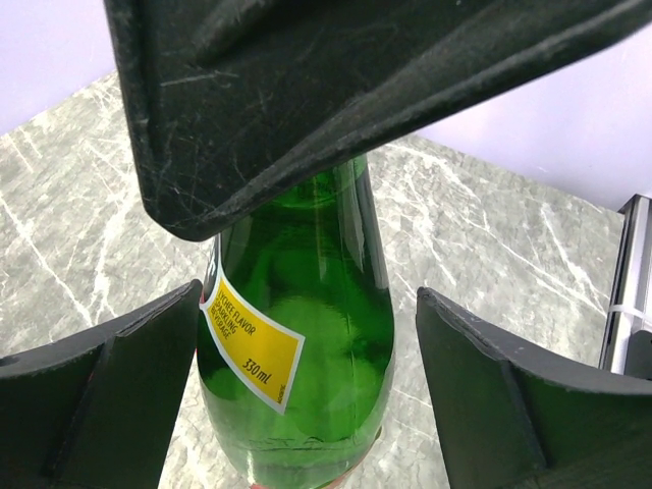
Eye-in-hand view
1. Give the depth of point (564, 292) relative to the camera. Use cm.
Roughly 38.9 cm.
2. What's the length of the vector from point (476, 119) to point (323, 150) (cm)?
Roughly 49.4 cm.
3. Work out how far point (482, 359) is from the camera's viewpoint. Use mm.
Roughly 88 mm.
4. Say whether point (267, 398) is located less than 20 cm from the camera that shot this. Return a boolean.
True
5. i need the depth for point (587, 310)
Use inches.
Roughly 14.9 in.
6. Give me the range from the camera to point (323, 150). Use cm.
Roughly 6.0 cm.
